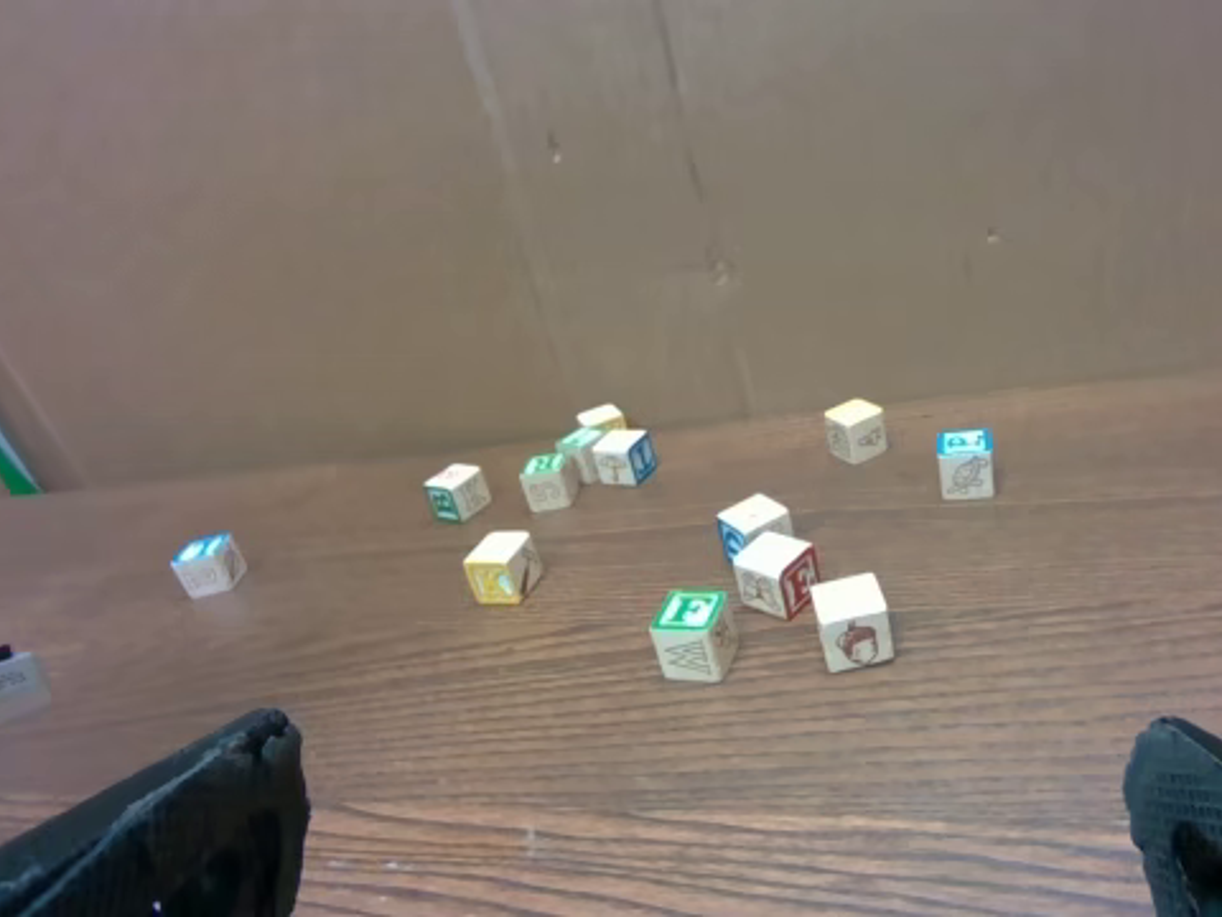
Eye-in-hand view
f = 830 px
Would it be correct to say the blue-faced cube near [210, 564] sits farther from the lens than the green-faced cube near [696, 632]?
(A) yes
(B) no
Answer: (A) yes
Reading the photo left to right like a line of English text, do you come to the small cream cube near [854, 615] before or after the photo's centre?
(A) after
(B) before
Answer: (A) after
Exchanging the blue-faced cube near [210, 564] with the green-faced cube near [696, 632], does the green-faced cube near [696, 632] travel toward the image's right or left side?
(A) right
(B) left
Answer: (B) left
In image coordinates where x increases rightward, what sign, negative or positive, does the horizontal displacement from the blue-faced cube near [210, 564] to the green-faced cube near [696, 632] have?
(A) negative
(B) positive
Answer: (B) positive
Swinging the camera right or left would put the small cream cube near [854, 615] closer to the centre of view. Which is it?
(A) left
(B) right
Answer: (B) right
